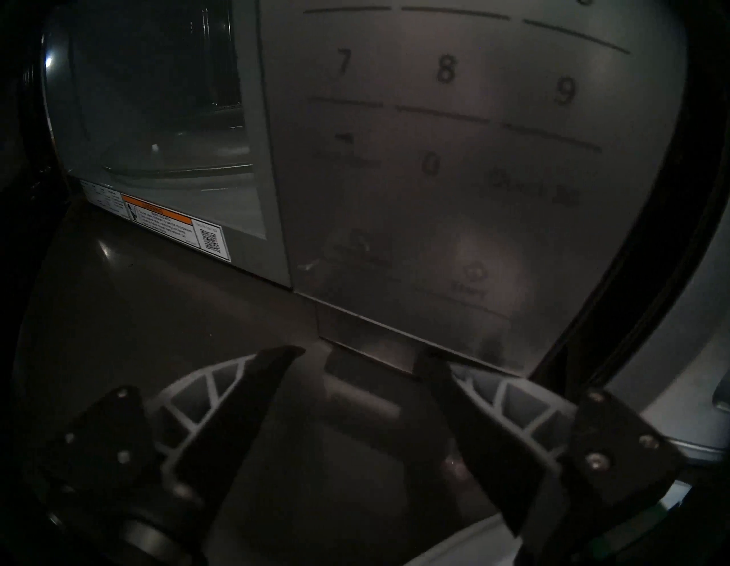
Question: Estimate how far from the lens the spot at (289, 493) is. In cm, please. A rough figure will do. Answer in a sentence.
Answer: From where the picture was taken, the spot at (289, 493) is about 10 centimetres away.

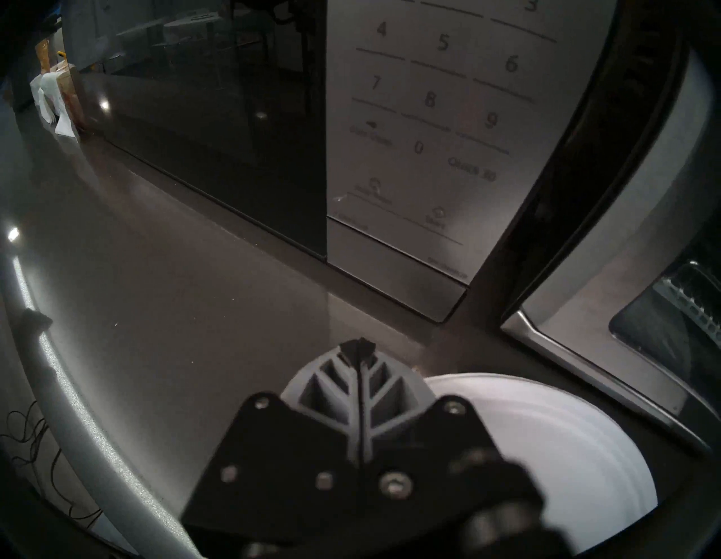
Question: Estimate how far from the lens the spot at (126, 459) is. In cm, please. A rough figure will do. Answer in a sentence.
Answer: From where the picture was taken, the spot at (126, 459) is about 12 centimetres away.

